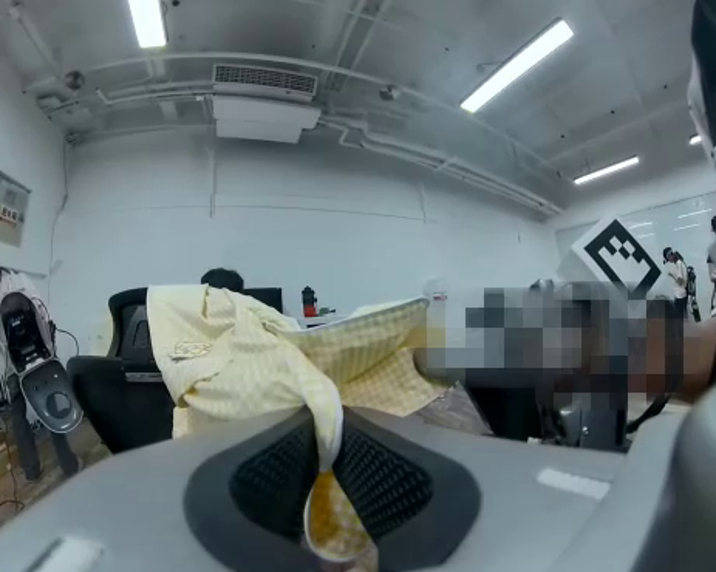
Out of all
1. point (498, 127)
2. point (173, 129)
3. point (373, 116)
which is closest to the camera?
point (173, 129)

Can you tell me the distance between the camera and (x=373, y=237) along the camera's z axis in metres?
2.805

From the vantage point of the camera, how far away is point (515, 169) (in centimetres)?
393.8

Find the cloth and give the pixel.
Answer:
(327,439)

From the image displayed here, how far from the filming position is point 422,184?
3260mm

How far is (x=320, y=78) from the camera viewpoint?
1.898 metres

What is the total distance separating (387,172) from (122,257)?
326.6cm

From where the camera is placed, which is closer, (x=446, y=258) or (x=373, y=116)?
(x=373, y=116)

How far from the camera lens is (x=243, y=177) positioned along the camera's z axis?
2.188 meters

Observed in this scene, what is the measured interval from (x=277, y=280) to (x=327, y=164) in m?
1.531

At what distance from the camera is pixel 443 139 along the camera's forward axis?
3138mm

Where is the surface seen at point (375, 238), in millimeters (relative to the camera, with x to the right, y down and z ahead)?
(211, -571, 2814)

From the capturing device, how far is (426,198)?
10.698ft

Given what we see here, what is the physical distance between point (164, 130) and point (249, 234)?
1.615 meters

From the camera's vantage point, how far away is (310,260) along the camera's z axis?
244.0cm

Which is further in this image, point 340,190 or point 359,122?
point 340,190

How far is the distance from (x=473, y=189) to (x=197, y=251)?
4.289 m

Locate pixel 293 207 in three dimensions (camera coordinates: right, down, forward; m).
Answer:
(-0.692, -0.860, 2.404)
